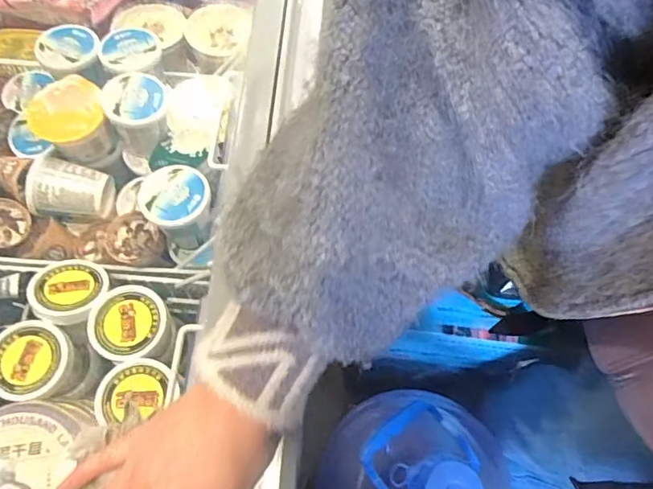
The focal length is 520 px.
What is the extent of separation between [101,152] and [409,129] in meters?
0.475

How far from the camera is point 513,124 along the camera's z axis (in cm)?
21.8

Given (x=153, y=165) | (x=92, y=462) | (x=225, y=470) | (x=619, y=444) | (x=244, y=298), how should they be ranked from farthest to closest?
(x=153, y=165) > (x=619, y=444) > (x=92, y=462) > (x=225, y=470) > (x=244, y=298)

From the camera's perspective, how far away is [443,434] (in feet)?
1.767

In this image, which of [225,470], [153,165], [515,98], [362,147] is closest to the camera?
[515,98]

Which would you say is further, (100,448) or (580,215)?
(100,448)

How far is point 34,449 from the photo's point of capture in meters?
0.433

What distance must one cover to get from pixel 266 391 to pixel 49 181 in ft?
1.344

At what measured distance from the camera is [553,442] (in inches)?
22.70

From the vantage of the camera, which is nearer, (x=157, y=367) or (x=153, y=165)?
(x=157, y=367)

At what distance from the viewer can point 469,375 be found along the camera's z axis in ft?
2.554

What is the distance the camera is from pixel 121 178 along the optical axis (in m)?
0.632

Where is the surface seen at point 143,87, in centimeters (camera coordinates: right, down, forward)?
(-20.3, -17.4, 57.4)

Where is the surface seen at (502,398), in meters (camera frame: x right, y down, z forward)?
(0.240, 0.210, 0.708)

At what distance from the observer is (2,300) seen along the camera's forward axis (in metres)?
0.536

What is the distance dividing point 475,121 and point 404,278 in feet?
0.274

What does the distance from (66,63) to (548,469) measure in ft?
2.338

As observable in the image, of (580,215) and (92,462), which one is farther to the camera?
(92,462)

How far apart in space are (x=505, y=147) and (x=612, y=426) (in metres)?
0.394

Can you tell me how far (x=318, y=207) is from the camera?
235 millimetres

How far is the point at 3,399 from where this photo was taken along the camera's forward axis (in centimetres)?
47.8

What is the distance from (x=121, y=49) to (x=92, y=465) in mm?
459

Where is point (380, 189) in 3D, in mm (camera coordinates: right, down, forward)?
(25, -26, 243)
